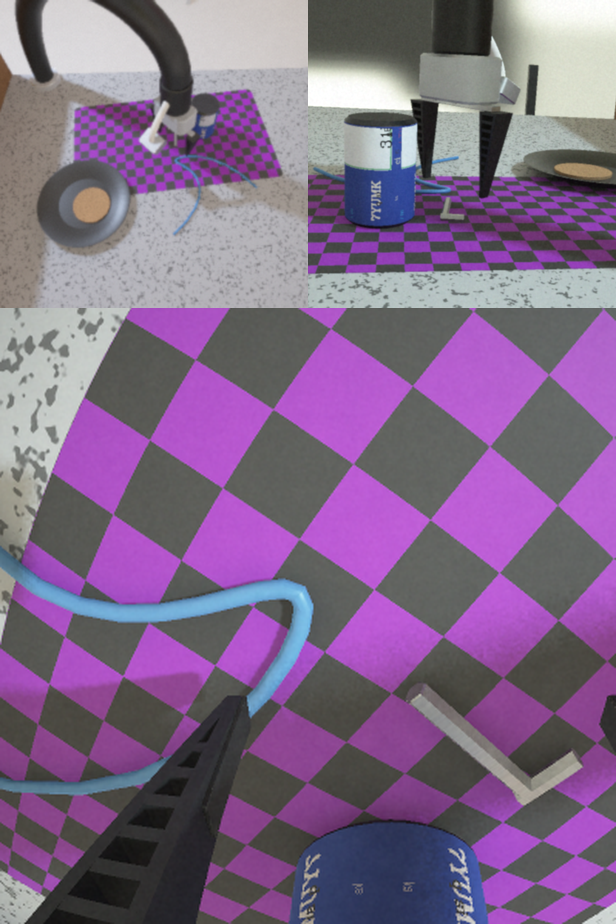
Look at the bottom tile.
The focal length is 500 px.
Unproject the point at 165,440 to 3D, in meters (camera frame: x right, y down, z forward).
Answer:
(-0.037, -0.045, 0.119)

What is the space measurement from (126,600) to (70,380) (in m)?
0.07

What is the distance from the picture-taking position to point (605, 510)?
0.364 feet

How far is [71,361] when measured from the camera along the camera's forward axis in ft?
0.37

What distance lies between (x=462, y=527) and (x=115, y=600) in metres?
0.10

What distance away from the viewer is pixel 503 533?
0.12m

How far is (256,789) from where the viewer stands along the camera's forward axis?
0.17 metres

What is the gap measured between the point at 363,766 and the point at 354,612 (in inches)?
2.21

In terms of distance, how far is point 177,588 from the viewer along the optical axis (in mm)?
137

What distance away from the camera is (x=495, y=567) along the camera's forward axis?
0.401ft

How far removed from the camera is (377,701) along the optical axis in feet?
0.48

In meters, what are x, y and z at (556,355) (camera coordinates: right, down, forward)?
(0.057, -0.063, 0.096)

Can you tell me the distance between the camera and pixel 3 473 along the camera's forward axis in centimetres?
12.9

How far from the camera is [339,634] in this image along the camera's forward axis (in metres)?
0.14

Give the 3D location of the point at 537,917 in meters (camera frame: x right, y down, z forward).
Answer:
(0.109, 0.152, 0.195)
